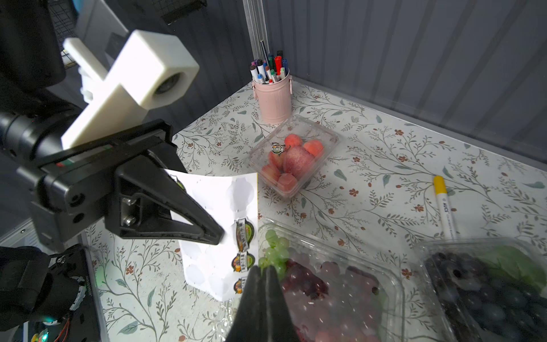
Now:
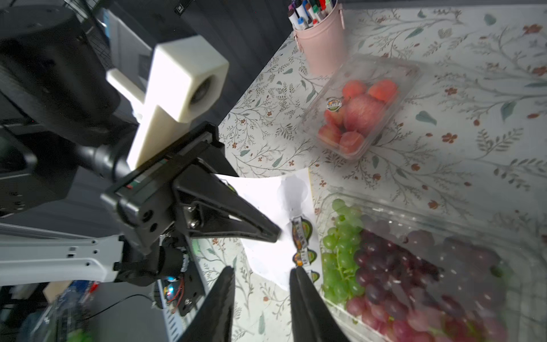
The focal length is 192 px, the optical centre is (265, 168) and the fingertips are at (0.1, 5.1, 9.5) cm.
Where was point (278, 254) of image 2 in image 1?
[217, 260]
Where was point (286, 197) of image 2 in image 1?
[234, 198]
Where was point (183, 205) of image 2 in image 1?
[122, 196]
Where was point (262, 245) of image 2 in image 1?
[202, 249]
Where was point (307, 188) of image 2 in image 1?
[254, 193]
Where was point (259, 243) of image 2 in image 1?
[199, 247]
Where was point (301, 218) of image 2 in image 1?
[245, 220]
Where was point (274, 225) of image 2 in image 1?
[219, 226]
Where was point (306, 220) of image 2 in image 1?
[249, 223]
